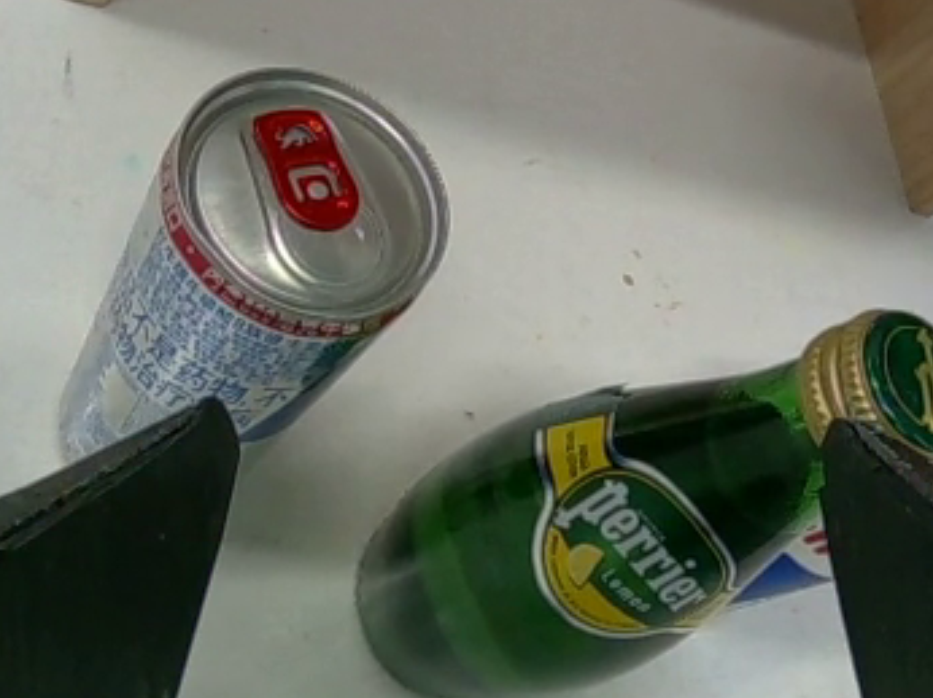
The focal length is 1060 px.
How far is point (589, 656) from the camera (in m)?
0.23
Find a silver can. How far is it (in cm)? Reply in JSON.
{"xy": [289, 230], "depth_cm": 18.3}
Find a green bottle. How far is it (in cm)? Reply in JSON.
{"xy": [602, 521], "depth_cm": 21.0}
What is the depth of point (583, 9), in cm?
44.8
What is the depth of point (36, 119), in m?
0.30
